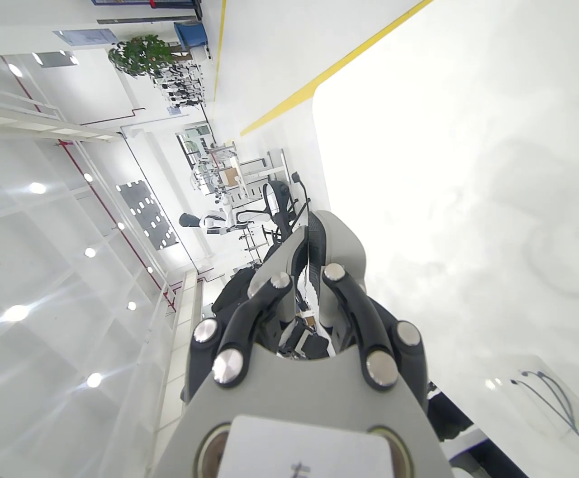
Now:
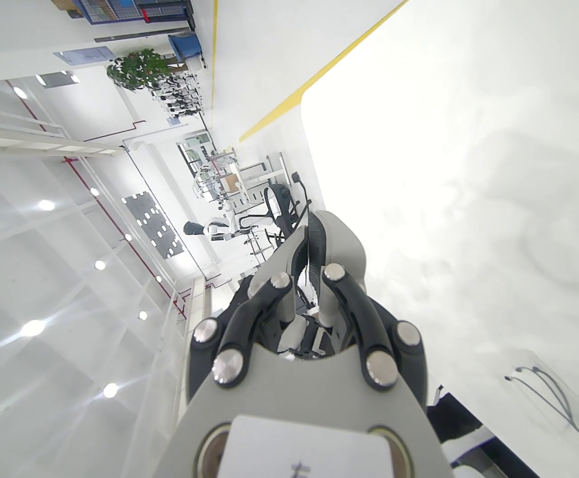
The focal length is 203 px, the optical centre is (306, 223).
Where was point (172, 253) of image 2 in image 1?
[165, 245]
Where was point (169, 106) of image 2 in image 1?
[170, 95]
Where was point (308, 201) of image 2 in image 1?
[308, 199]
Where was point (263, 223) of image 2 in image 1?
[260, 219]
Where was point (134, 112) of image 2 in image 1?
[133, 99]
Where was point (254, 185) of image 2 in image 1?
[253, 181]
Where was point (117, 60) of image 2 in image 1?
[120, 44]
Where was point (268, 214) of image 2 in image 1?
[266, 211]
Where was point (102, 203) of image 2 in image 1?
[96, 189]
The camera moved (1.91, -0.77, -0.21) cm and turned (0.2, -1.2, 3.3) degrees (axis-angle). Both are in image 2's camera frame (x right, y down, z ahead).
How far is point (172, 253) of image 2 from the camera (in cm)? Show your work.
In image 1: (165, 245)
Lens distortion: small
Without the rotation = (165, 245) rotated by (-0.2, 1.2, -3.3) degrees = (173, 253)
Parallax in x = 173 - 172 = 1 px, too small to triangulate
Estimated depth ≈ 630.5 cm
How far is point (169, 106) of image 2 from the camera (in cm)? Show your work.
In image 1: (170, 95)
Lens distortion: small
Without the rotation = (170, 95) rotated by (-0.2, 1.2, -3.3) degrees = (169, 106)
Parallax in x = 169 - 169 = 0 px, too small to triangulate
Estimated depth ≈ 506.6 cm
